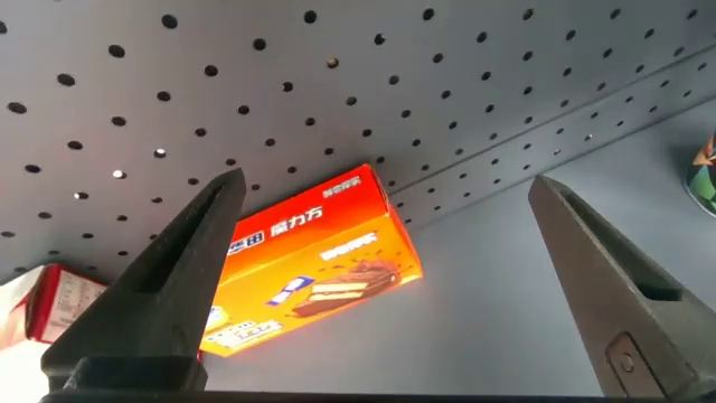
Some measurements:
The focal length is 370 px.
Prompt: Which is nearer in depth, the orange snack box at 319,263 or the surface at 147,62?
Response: The surface at 147,62 sits closer.

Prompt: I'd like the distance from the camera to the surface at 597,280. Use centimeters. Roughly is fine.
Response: Somewhere near 9 cm.

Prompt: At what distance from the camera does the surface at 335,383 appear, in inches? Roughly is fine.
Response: The camera is 10 in from the surface at 335,383.

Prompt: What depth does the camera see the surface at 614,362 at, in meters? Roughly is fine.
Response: It's 0.09 m away.

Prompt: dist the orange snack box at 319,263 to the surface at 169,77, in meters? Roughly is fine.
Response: Roughly 0.12 m in a straight line.

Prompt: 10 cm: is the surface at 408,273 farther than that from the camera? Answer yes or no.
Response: yes

